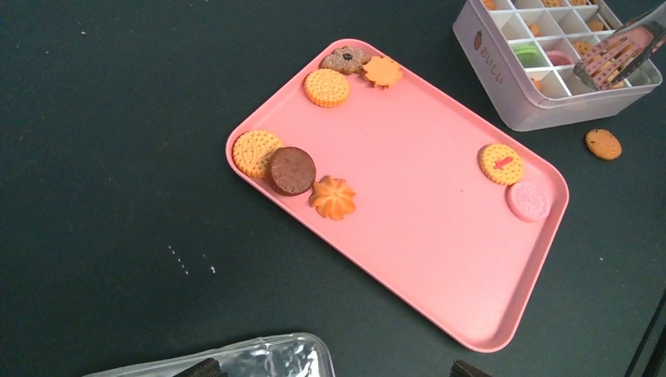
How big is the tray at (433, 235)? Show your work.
Physical span ~ 30.6 cm
Endpoints: (283, 86), (536, 277)
Span in the image = sqrt((536 - 283)**2 + (277 - 86)**2) = 317 px
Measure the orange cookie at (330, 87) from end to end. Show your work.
Physical span ~ 4.8 cm
Endpoints: (305, 87), (349, 87)
Span in the image = 349 - 305 = 44 px
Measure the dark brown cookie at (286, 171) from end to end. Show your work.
Physical span ~ 4.3 cm
Endpoints: (266, 171), (315, 171)
Span in the image = 315 - 266 = 49 px
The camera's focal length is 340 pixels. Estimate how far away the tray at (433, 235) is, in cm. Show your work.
Distance from the camera = focal length * physical span / span in the image = 340 * 30.6 / 317 = 32.8 cm
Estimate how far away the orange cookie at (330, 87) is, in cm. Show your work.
Distance from the camera = focal length * physical span / span in the image = 340 * 4.8 / 44 = 37.1 cm
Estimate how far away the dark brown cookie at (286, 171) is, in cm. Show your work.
Distance from the camera = focal length * physical span / span in the image = 340 * 4.3 / 49 = 29.8 cm
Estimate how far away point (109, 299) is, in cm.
26.1
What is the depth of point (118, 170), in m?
0.302
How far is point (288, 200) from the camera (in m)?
0.312
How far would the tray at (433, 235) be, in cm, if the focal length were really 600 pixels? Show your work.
Distance from the camera = focal length * physical span / span in the image = 600 * 30.6 / 317 = 57.9 cm
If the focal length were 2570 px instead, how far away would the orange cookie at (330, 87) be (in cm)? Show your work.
Distance from the camera = focal length * physical span / span in the image = 2570 * 4.8 / 44 = 280.4 cm
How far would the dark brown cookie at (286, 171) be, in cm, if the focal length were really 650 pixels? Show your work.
Distance from the camera = focal length * physical span / span in the image = 650 * 4.3 / 49 = 57.0 cm
